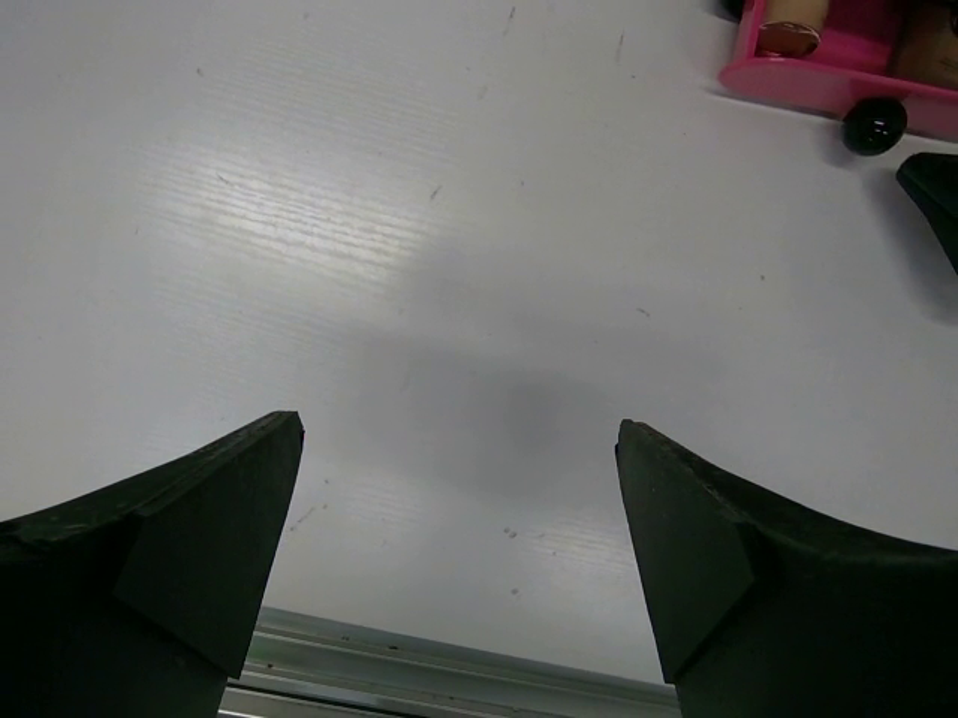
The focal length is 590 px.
Along the approach direction, how far is the beige bottle seen at x=794, y=23 past the fingertips?
Answer: 23.7 cm
How far left/right must the TCP travel to sit in line with the beige bottle seen at x=794, y=23?
Answer: Right by 16.2 cm
